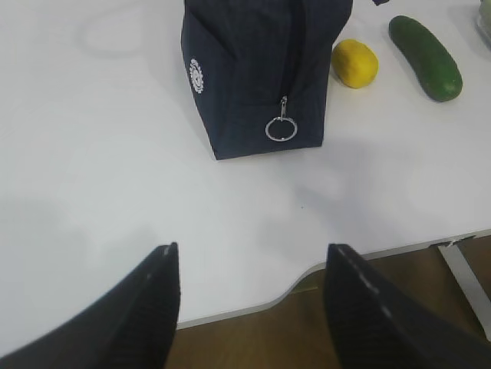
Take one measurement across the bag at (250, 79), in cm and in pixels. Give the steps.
True span ~ 13.4 cm
Edges: (189, 79), (327, 79)
Span in the image = 327 - 189 = 138 px
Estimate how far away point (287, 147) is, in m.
0.369
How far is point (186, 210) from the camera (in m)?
0.339
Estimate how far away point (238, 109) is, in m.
0.320
